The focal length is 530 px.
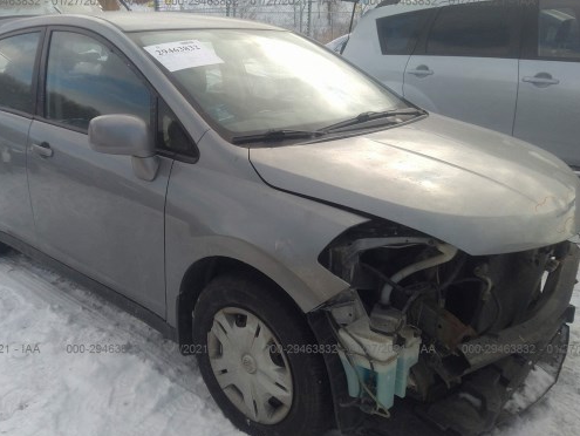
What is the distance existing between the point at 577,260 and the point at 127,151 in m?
2.06

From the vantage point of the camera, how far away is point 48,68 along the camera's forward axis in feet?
9.94

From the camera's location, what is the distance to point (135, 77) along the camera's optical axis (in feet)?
8.20

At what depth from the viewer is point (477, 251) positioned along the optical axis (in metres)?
1.78

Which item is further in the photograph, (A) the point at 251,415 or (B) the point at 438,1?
(B) the point at 438,1

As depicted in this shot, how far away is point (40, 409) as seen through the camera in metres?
2.43

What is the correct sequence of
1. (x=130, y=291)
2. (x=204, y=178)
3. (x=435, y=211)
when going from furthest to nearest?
1. (x=130, y=291)
2. (x=204, y=178)
3. (x=435, y=211)

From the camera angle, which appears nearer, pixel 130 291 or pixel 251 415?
pixel 251 415

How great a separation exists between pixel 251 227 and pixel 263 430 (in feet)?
2.83

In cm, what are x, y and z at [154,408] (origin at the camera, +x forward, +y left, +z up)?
(245, 63, -89)

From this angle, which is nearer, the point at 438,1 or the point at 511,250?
the point at 511,250

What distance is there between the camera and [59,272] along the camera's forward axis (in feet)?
10.4

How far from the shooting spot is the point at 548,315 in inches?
86.9

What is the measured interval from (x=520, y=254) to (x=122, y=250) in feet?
5.98

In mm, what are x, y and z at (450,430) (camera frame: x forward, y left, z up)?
(2022, -591, -786)

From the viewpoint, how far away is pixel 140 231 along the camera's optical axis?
2479 mm

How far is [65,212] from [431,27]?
390cm

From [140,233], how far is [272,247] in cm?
85

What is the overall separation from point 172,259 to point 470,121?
11.5 ft

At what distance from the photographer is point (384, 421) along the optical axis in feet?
6.67

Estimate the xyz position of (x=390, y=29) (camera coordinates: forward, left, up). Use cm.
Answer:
(548, -103, 193)

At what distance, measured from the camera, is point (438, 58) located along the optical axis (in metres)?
5.07

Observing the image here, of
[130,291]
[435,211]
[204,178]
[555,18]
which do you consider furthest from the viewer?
[555,18]
